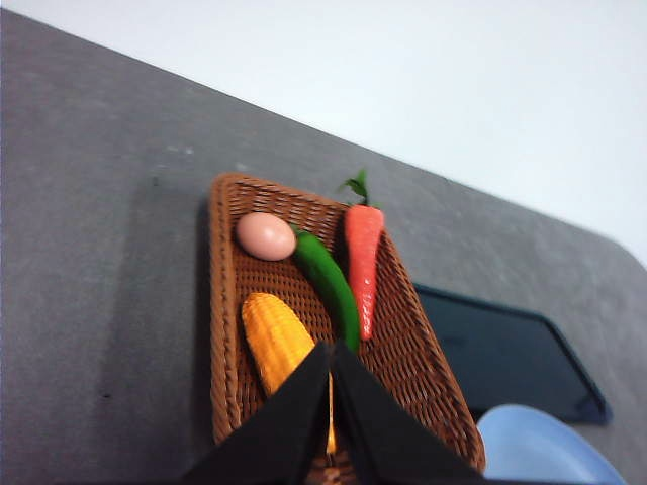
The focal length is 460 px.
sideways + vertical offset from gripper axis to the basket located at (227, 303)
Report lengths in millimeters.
73 mm left and 80 mm down.
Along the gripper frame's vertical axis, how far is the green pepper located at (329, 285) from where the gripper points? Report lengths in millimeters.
118 mm down.
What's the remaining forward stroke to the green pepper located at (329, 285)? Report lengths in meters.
0.285 m.
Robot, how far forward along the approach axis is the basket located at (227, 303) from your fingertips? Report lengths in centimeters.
17.9 cm.
